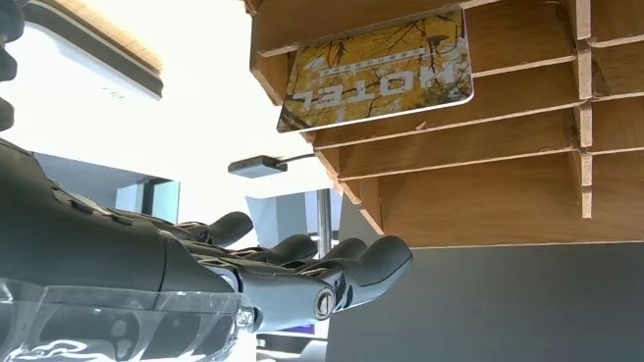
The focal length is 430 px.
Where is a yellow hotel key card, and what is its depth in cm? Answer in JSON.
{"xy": [378, 73], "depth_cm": 12.5}
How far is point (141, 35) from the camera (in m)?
0.302
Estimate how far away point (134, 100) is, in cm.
33.7
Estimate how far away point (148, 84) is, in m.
0.332
